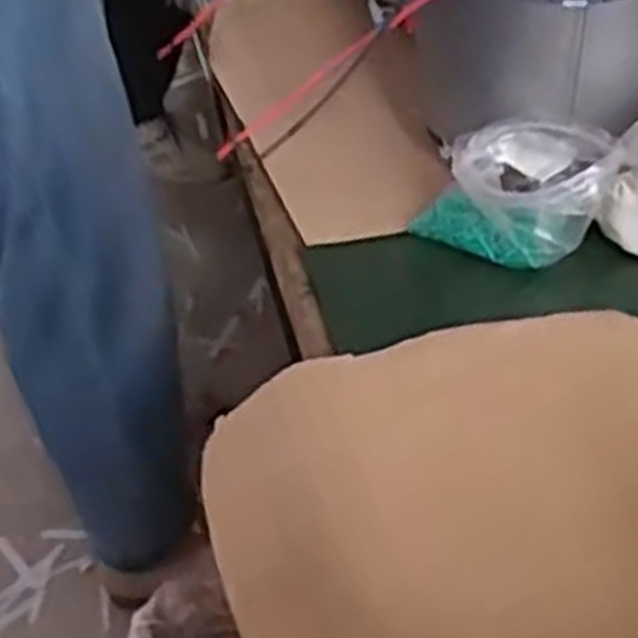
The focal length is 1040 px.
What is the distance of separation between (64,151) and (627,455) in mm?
664

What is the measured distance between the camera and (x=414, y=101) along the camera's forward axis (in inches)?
27.88

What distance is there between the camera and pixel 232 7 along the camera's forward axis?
0.937 m

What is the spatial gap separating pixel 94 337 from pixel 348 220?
0.432 metres

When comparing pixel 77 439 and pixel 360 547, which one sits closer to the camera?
pixel 360 547

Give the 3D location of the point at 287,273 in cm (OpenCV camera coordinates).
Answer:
(-1.7, -2.6, 64.2)

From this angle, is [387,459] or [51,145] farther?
[51,145]

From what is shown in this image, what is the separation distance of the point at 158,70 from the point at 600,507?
196.1 cm

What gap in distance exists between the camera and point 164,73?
7.510 feet

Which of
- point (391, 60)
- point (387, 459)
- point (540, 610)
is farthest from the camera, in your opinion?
point (391, 60)

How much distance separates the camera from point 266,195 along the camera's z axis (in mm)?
731

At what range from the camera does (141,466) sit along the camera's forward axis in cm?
116.0

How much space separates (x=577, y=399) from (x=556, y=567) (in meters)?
0.101

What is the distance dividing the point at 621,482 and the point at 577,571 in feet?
0.190

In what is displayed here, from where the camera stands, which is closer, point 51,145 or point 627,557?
point 627,557

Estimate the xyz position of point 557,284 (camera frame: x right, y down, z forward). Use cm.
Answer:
(14.3, -2.1, 61.5)

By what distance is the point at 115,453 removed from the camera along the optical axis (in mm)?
1148

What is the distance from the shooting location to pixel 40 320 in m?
1.087

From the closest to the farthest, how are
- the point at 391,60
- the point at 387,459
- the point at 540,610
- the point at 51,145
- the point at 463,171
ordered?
the point at 540,610 → the point at 387,459 → the point at 463,171 → the point at 391,60 → the point at 51,145

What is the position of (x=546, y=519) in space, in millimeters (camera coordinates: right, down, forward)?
(107, 94, 475)

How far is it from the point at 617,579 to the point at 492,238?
0.798 feet

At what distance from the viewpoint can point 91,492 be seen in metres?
1.167

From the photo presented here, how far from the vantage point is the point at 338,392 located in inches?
21.55
